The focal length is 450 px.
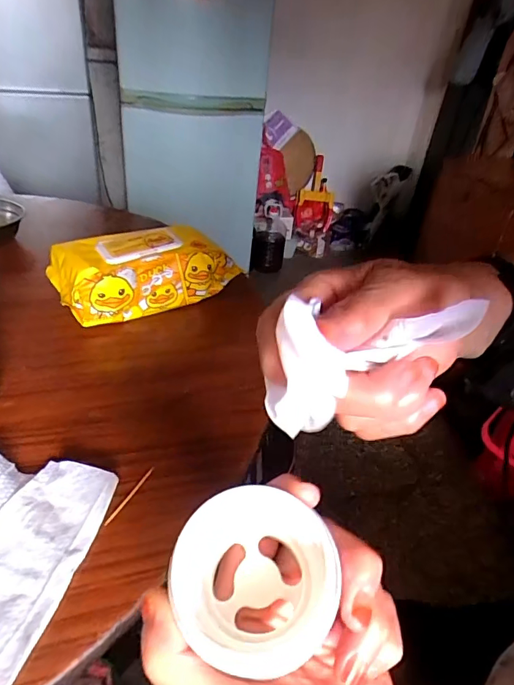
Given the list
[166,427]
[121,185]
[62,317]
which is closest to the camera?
[166,427]

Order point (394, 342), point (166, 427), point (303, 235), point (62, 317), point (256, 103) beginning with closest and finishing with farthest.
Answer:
point (394, 342) < point (166, 427) < point (62, 317) < point (256, 103) < point (303, 235)

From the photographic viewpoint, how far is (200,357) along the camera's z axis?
485 millimetres

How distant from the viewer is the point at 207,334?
0.52 m

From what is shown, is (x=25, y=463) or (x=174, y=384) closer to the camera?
(x=25, y=463)

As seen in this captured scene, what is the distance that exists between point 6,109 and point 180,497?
6.771 ft

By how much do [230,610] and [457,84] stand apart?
2.17m

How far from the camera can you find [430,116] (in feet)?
7.18

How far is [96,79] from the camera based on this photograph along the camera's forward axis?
213.5 cm

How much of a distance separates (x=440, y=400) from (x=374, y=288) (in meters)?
0.07

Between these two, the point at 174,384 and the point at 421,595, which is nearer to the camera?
the point at 174,384

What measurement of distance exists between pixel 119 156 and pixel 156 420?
79.94 inches

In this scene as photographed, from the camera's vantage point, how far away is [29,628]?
259mm

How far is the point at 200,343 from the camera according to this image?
50.9 cm

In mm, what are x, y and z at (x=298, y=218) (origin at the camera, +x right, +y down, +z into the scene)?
(227, -689, 2501)

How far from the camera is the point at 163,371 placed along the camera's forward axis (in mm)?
464

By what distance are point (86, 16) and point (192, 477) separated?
7.653 feet

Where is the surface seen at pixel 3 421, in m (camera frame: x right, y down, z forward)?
(-0.217, 0.068, 0.386)

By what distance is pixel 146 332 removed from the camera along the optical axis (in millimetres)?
516

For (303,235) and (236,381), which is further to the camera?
(303,235)

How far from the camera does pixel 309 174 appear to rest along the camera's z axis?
2.46 m

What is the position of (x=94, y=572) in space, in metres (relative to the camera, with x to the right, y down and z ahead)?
(-0.106, 0.150, 0.293)

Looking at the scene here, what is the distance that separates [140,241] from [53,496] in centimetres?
31.8
